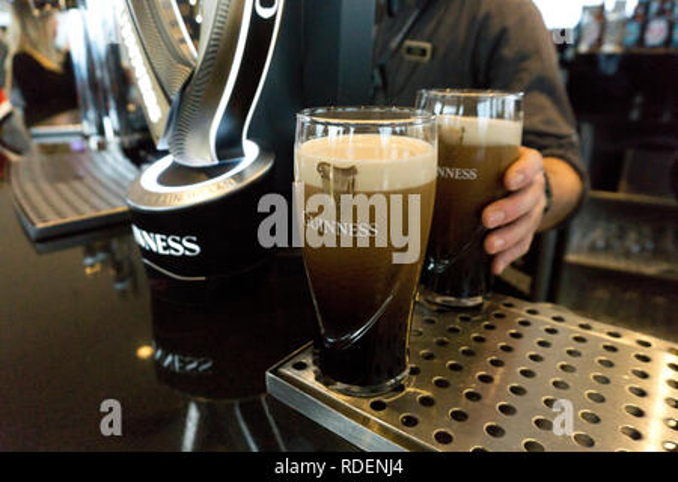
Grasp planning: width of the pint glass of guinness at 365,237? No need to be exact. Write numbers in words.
Seven centimetres.
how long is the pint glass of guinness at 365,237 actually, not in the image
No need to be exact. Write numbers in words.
Sixteen centimetres.
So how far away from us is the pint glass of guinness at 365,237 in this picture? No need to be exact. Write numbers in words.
Thirty-eight centimetres.
